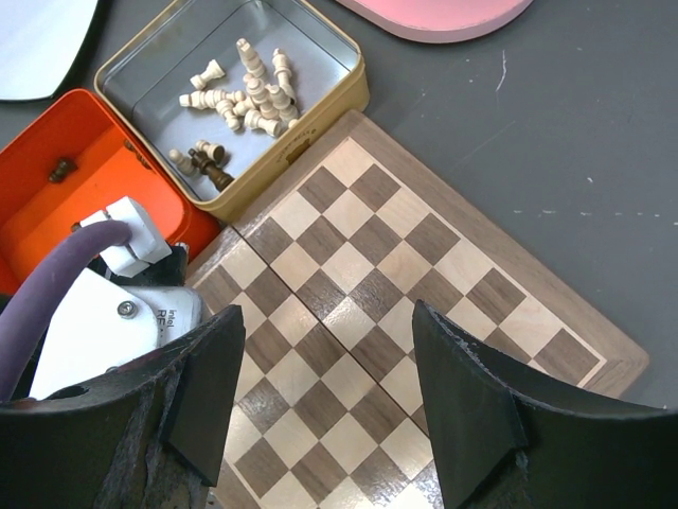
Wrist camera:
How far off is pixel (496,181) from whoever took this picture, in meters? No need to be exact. Approximately 0.34 meters.
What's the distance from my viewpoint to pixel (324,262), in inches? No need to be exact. Close to 13 inches.
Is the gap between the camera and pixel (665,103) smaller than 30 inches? yes
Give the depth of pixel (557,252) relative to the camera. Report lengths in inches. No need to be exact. That's 13 inches.
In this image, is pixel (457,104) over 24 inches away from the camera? no
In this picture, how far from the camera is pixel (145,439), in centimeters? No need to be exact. Roughly 7 centimeters from the viewpoint.
